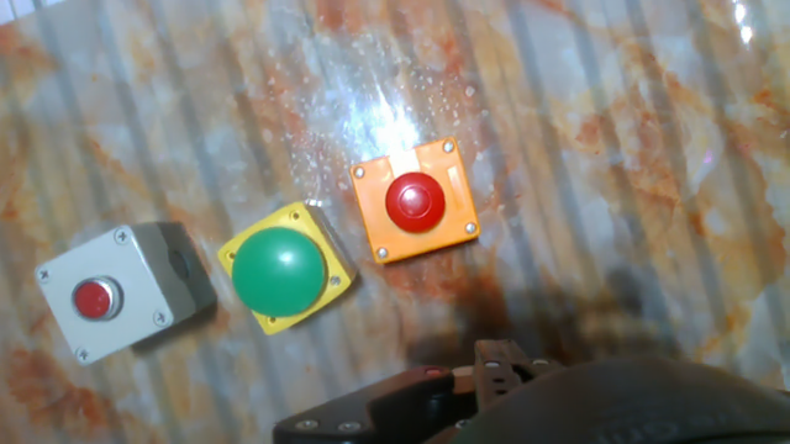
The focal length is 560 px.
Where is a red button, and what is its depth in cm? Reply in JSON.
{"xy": [415, 195], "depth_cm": 36.8}
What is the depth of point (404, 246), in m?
0.391
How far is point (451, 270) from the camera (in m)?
0.455
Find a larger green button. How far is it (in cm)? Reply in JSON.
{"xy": [278, 263], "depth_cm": 36.4}
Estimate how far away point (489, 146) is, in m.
0.450
